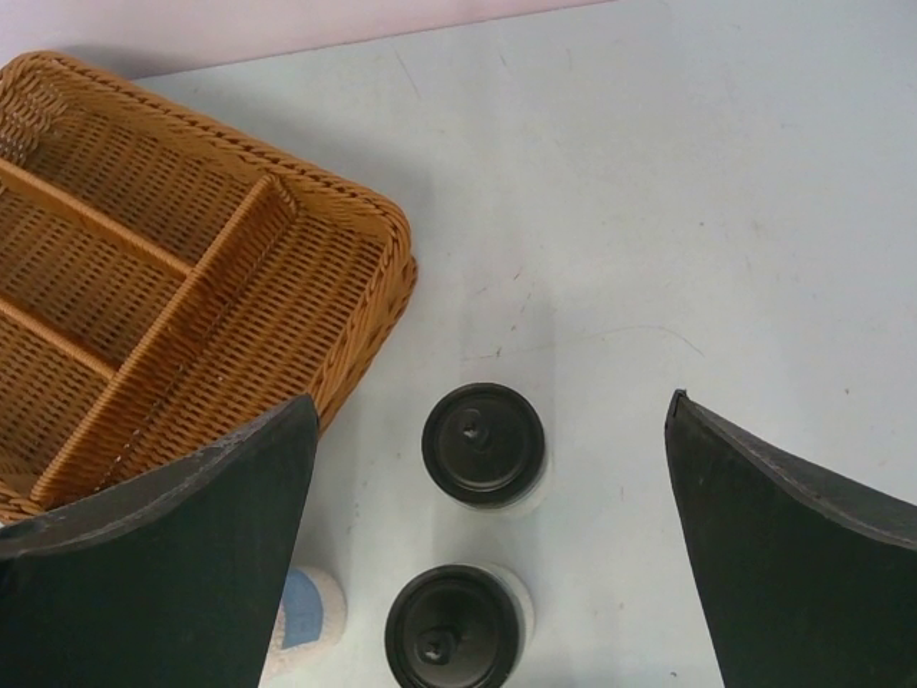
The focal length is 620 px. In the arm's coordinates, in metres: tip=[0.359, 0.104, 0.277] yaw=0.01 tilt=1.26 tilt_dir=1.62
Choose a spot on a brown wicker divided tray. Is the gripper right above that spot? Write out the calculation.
Brown wicker divided tray: at (149, 280)
Where the gripper would land: (548, 517)
Error right in the picture ~ -0.302 m
Error up in the picture ~ 0.180 m
Picture right, in the arm's axes = (cos(yaw), sin(yaw)) = (cos(0.01), sin(0.01)) = (1.000, 0.010)
Picture up, in the arm's axes = (-sin(yaw), cos(yaw)) = (-0.010, 1.000)
Move = error right * picture right + error up * picture up = -0.302 * (1.000, 0.010) + 0.180 * (-0.010, 1.000) = (-0.304, 0.177) m
Goal = tip + move = (0.359, 0.104) + (-0.304, 0.177) = (0.055, 0.281) m
Length of the move = sqrt((-0.304)**2 + 0.177**2) = 0.352 m
Lined up (within 0.02 m)? 0.352 >= 0.02, so no
